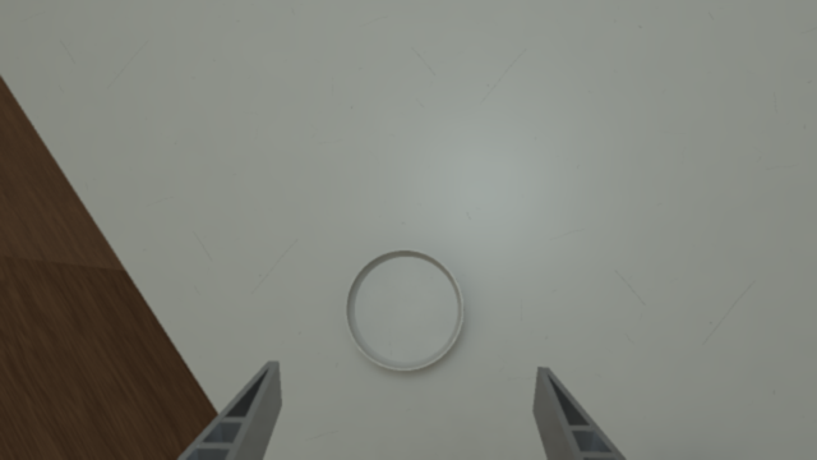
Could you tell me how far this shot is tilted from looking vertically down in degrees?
13°
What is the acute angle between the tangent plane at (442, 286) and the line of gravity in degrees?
90°
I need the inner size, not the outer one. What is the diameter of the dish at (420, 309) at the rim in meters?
0.087 m
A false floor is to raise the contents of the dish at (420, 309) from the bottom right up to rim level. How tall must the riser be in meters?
0.010 m
